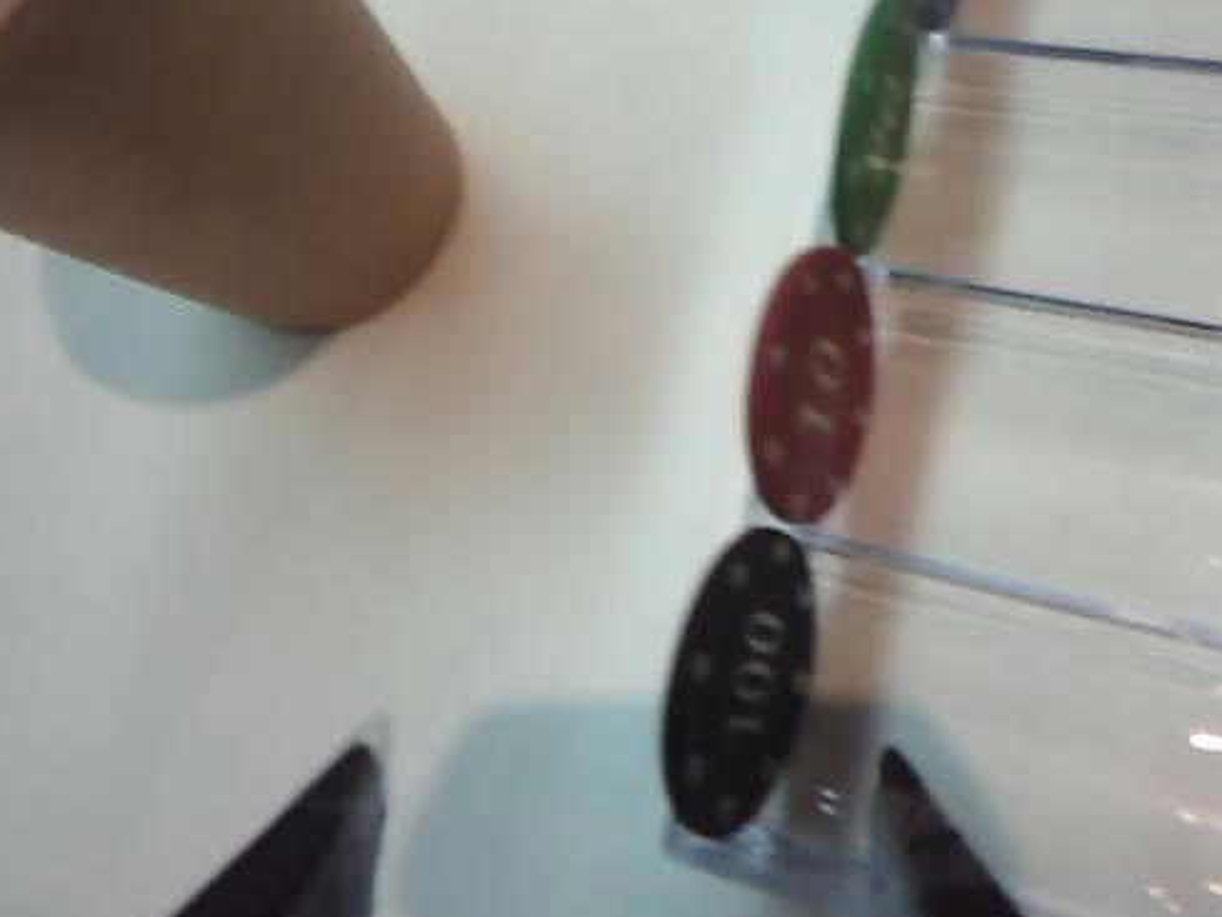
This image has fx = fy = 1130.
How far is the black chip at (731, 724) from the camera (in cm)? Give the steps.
Actual size ≈ 3.6 cm
Opposite edges: (710, 835), (770, 531)
Size in pixels = √((770 - 710)² + (835 - 531)²) = 310 px
Distance from the camera = focal length · actual size / size in pixels = 1130 · 3.6 / 310 = 13.1 cm
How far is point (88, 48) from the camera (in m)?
0.124
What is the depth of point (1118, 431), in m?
0.165
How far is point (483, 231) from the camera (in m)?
0.202
